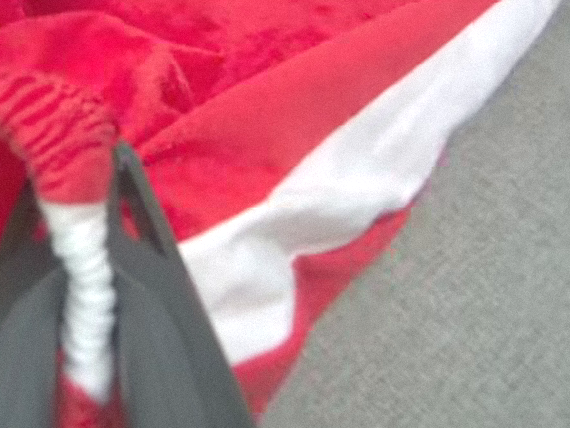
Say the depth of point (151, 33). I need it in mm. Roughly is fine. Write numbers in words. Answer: one hundred seventy-four millimetres
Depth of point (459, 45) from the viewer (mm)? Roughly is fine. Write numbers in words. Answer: two hundred four millimetres
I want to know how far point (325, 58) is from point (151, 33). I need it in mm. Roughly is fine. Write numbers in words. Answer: forty-eight millimetres
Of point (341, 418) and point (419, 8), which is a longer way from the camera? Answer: point (419, 8)
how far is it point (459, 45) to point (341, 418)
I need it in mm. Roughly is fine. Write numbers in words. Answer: one hundred fourteen millimetres
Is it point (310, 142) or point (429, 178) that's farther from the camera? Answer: point (429, 178)
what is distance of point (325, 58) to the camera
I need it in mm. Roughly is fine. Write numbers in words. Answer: one hundred seventy-one millimetres
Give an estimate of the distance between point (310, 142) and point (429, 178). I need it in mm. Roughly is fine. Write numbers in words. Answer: forty-seven millimetres
